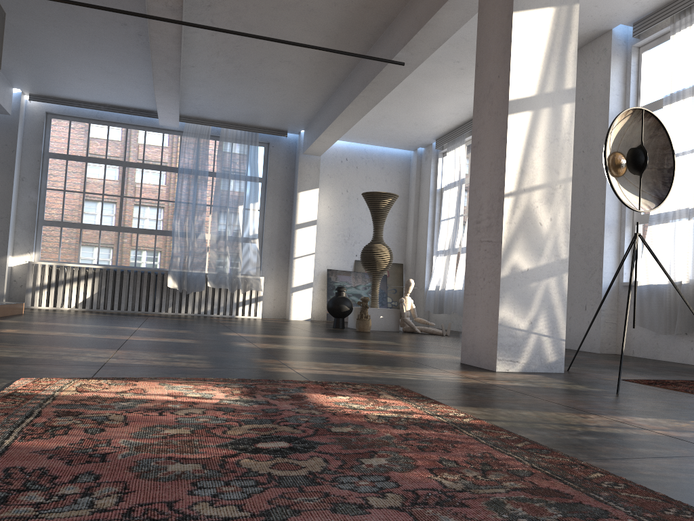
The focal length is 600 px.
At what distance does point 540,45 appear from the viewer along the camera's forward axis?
458 centimetres

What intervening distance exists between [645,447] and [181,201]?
446 inches

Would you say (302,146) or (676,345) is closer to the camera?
(676,345)

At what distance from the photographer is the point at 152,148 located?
1207 cm

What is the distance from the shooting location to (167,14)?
661cm

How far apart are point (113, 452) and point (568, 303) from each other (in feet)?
23.0

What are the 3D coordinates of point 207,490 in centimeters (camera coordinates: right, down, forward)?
(-37, 48, 133)

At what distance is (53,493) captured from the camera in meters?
1.26

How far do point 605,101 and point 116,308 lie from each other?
9.21 metres

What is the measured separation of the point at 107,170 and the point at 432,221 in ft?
21.9

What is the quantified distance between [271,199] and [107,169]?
3252mm

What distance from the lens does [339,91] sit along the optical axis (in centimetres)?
986

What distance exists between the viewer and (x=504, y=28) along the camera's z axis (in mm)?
4623

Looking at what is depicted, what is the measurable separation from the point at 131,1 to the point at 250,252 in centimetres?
559

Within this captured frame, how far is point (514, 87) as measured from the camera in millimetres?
4505

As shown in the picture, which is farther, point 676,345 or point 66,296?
point 66,296

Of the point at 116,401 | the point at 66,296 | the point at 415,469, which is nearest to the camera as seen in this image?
the point at 415,469

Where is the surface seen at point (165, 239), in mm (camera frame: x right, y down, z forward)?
(-4172, -682, 12103)

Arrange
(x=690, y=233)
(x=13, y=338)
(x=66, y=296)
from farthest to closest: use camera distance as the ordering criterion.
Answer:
(x=66, y=296), (x=690, y=233), (x=13, y=338)

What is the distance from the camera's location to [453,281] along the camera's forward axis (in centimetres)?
1131

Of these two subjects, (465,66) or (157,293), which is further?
(157,293)

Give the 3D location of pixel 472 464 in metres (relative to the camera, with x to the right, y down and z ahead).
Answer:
(0.28, 0.54, 1.70)

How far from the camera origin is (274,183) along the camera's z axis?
12.9 metres
